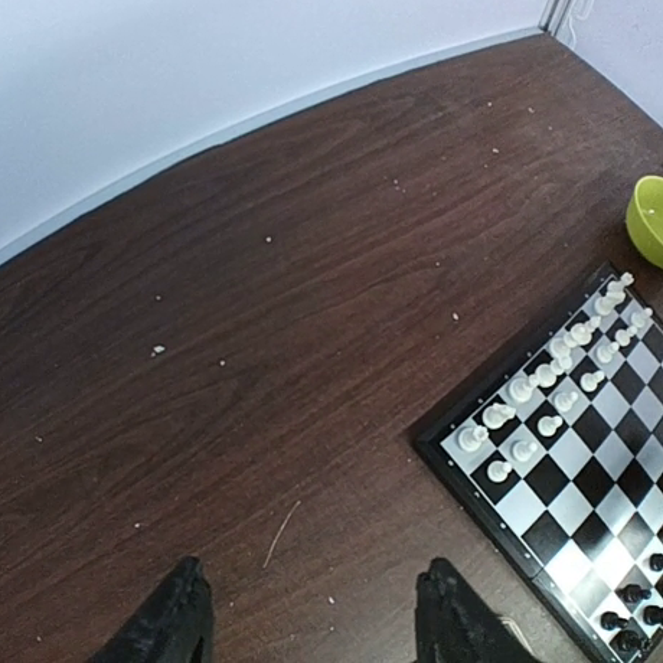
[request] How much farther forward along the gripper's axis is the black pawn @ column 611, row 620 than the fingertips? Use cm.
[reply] Around 10.3 centimeters forward.
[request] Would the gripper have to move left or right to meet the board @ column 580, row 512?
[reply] Looks like right.
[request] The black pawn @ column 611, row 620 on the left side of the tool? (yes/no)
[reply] no
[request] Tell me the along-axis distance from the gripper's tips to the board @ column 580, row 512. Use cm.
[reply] 17.5 centimeters ahead.
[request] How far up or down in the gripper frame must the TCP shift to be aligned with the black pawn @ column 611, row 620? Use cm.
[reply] You'd move 23.5 centimeters down.
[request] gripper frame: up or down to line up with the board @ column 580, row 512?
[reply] You'd move down.
